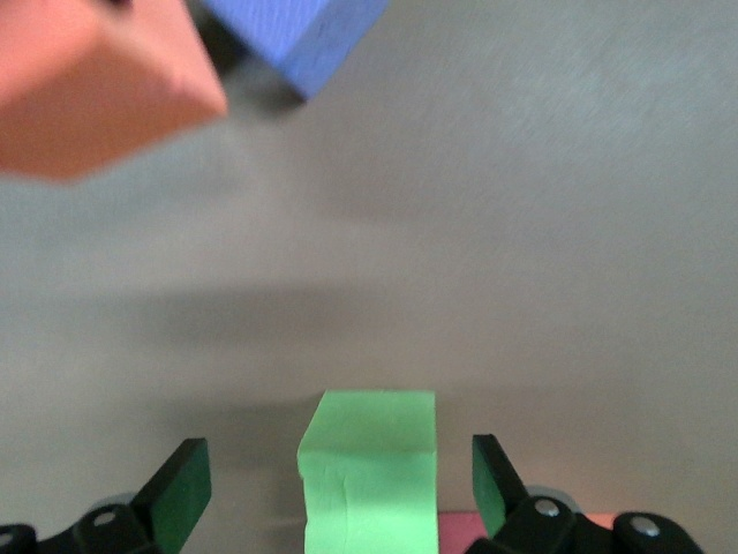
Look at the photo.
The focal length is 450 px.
the surface at x=653, y=274 distance from lens:
9 inches
range to the green block at x=369, y=469:
7 inches
depth to the surface at x=710, y=301:
9 inches
